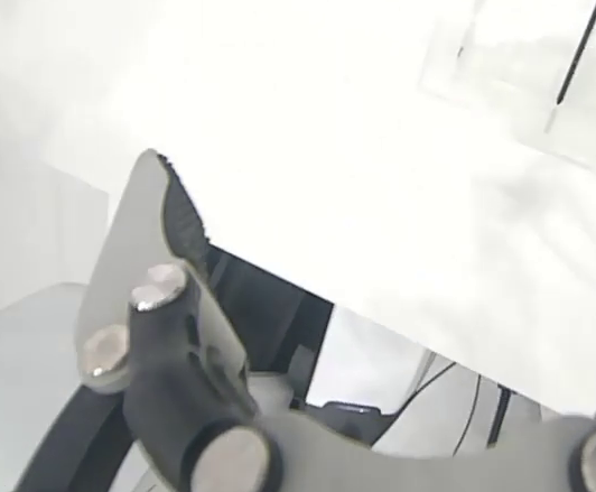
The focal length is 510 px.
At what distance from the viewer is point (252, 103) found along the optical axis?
28.5 cm

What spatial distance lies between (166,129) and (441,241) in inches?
7.08

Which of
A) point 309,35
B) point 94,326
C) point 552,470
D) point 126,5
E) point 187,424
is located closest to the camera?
point 552,470

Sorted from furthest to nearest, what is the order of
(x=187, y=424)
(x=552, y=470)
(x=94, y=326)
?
1. (x=94, y=326)
2. (x=187, y=424)
3. (x=552, y=470)

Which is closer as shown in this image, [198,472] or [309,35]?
[198,472]

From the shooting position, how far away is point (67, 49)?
344 mm

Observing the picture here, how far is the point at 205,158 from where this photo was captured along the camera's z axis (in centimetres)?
32.5

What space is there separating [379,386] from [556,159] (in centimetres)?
71.0

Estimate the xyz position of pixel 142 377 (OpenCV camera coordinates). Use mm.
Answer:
(-19, 16, 87)

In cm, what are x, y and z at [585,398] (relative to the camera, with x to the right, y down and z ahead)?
(14.9, 8.3, 25.6)

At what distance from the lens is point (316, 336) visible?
0.898 metres

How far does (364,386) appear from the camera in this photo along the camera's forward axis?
34.73 inches

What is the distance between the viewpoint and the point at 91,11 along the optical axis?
0.318m

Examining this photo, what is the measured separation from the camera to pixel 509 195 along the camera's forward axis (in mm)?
223

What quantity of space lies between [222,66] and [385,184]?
0.365 ft

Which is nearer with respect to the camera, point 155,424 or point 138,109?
point 155,424

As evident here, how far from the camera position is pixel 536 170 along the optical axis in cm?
20.9

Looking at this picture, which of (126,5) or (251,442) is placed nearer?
(251,442)

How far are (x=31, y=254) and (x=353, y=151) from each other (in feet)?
5.546

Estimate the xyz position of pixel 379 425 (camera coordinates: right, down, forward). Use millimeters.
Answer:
(149, 292, 935)

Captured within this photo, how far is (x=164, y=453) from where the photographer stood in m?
0.081

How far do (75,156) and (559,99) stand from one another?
0.318m

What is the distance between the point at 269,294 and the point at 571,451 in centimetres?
81.8
